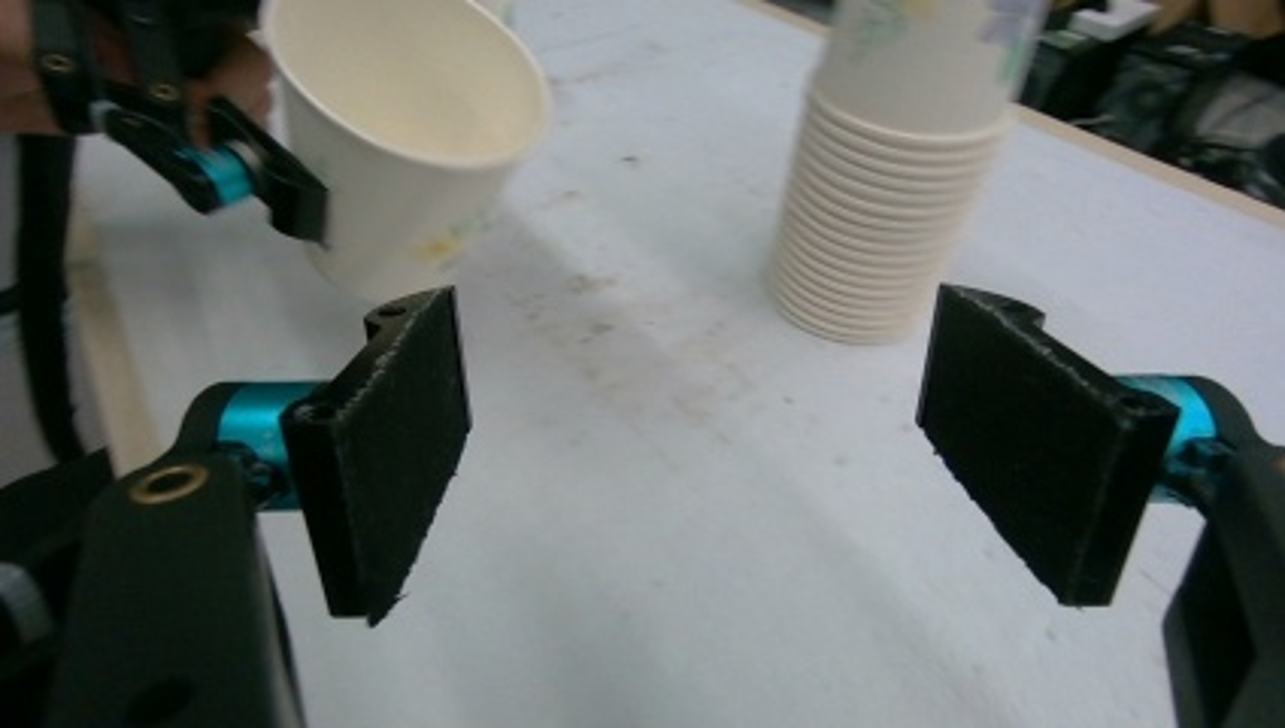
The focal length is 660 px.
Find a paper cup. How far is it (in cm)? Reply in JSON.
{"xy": [416, 89], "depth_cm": 21.9}
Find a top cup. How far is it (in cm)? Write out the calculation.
Location: (925, 62)
Endpoints: (819, 68), (1025, 68)
Apparent size = 1025 - 819 = 206 px
True size ≈ 6.4 cm
Depth = focal length * true size / apparent size = 660 * 6.4 / 206 = 20.5 cm
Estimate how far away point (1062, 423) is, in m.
0.079
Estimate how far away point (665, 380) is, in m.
0.261
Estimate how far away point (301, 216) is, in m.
0.188
